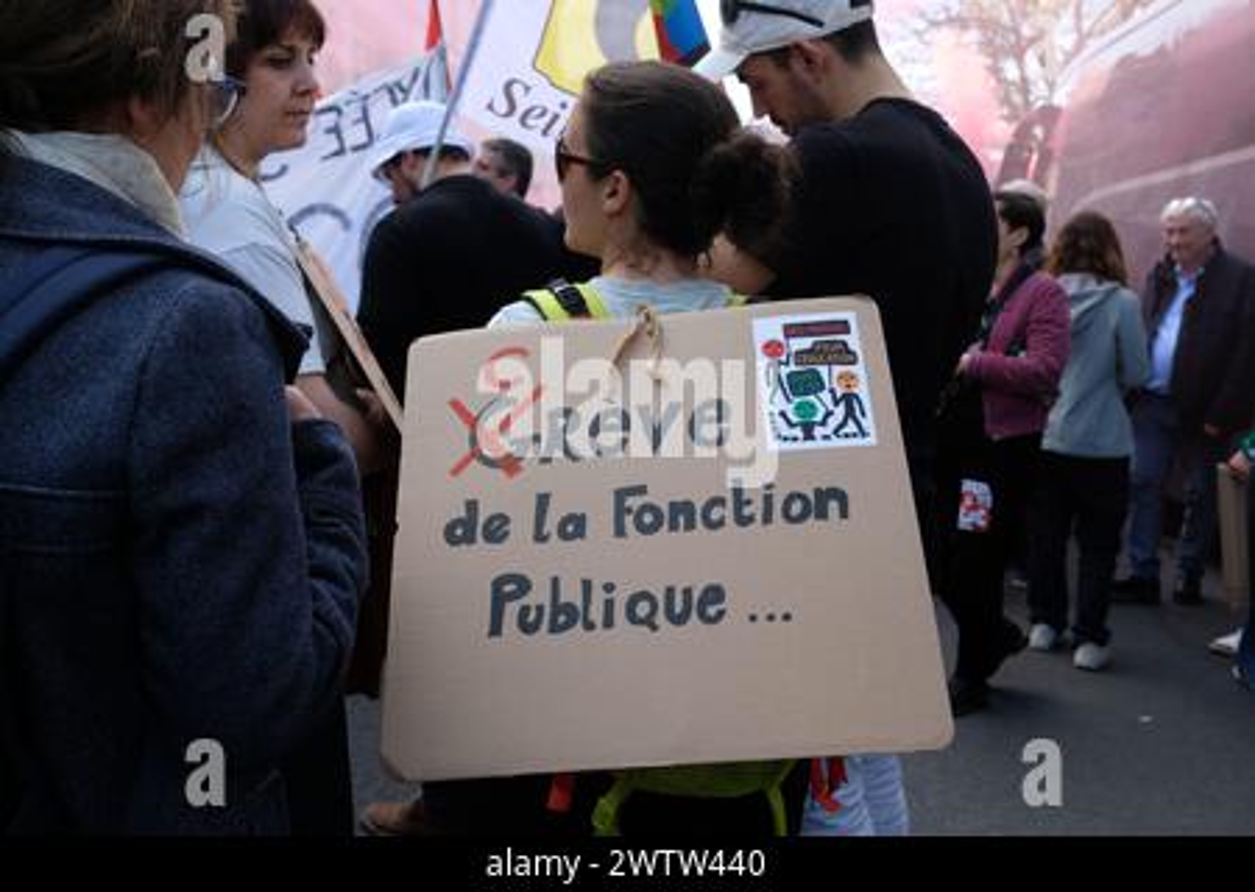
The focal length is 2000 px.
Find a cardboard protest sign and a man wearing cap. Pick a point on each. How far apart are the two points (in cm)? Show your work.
Cardboard protest sign: at (656, 550), depth ≈ 245.0 cm
Man wearing cap: at (444, 241), depth ≈ 398.0 cm
Gap across the image ≈ 66.7 cm
Depth gap = 398.0 - 245.0 = 153.0 cm
Distance = sqrt(gap across the image^2 + depth gap^2) = sqrt(66.7^2 + 153.0^2) = 166.9 cm
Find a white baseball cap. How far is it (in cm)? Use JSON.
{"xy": [416, 132], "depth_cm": 479.1}
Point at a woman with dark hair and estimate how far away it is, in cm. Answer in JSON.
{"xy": [651, 257], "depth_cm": 268.7}
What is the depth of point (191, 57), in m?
2.245
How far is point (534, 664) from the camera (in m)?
2.426
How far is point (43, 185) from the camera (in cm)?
219.2
